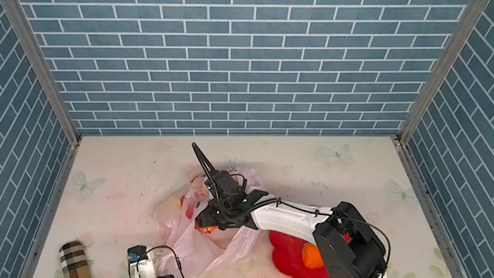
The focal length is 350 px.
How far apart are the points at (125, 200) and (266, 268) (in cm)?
46.9
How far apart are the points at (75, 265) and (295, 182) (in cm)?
68.1
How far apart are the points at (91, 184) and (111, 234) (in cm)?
20.4
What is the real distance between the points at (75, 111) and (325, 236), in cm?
96.9
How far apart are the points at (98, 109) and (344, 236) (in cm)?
90.7
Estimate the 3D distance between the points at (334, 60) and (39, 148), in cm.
92.6
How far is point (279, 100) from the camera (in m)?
1.148
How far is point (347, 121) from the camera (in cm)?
122.3
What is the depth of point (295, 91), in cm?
112.2
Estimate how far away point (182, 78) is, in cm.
108.0
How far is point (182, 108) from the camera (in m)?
1.180
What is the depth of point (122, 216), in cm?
103.9
